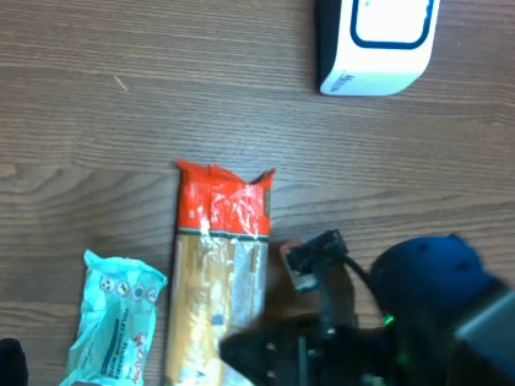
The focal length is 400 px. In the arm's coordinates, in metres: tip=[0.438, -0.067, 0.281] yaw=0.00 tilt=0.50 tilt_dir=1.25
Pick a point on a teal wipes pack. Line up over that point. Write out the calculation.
Teal wipes pack: pixel (124, 282)
Spot straight below the gripper: (177, 264)
Gap right in the image ≈ -0.047 m
Gap up in the image ≈ -0.015 m
Image right, in the arm's axes = (cos(yaw), sin(yaw)) = (cos(0.00), sin(0.00)) = (1.000, 0.000)
Image up, in the arm's axes = (-sin(yaw), cos(yaw)) = (0.000, 1.000)
Move = gap right * image right + gap up * image up = -0.047 * (1.000, 0.000) + (-0.015) * (0.000, 1.000) = (-0.047, -0.015) m
New position = tip + move = (0.438, -0.067) + (-0.047, -0.015) = (0.391, -0.082) m
Distance to move = sqrt((-0.047)^2 + (-0.015)^2) = 0.049 m
Lined up before the move (within 0.02 m)? 0.049 >= 0.02, so no
